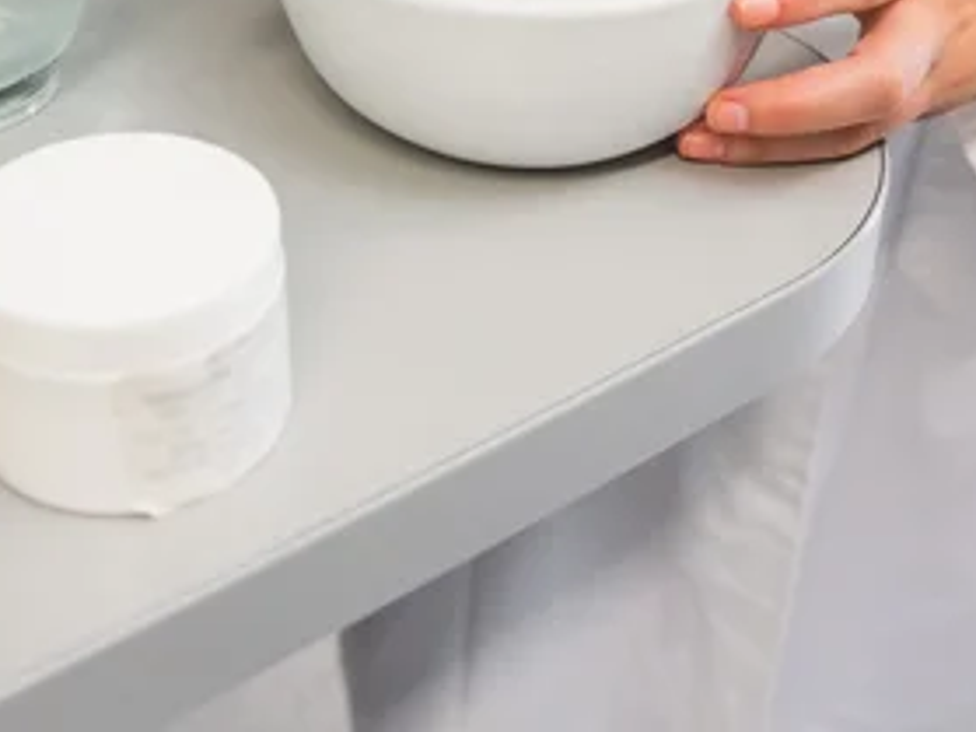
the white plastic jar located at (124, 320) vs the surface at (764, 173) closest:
the white plastic jar located at (124, 320)
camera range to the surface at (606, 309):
63.2cm
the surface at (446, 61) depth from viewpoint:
65.9cm
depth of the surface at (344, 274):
64.5cm
